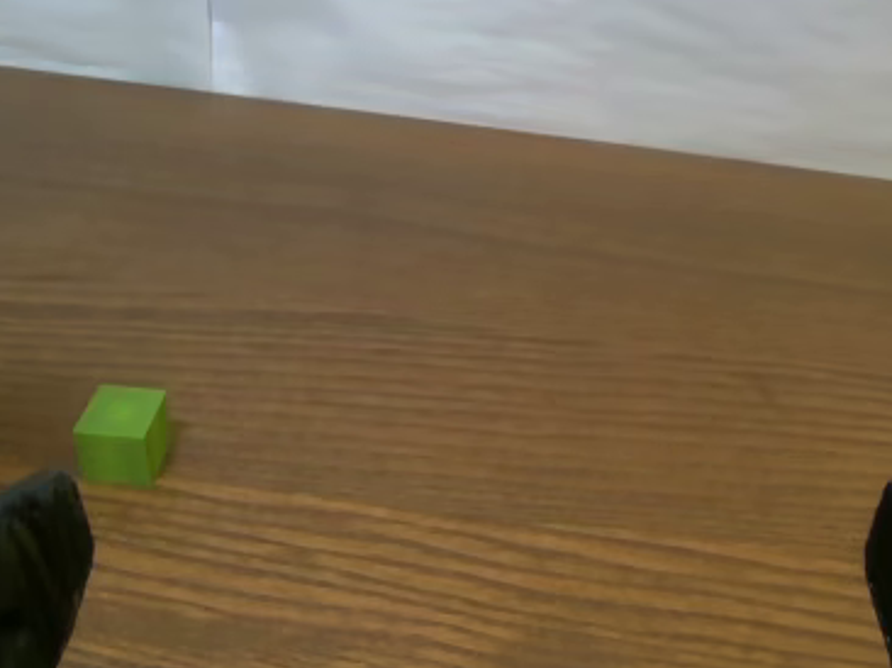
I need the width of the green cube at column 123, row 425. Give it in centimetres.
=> 3.3 cm.
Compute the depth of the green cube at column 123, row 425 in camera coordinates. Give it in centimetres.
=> 30.3 cm.
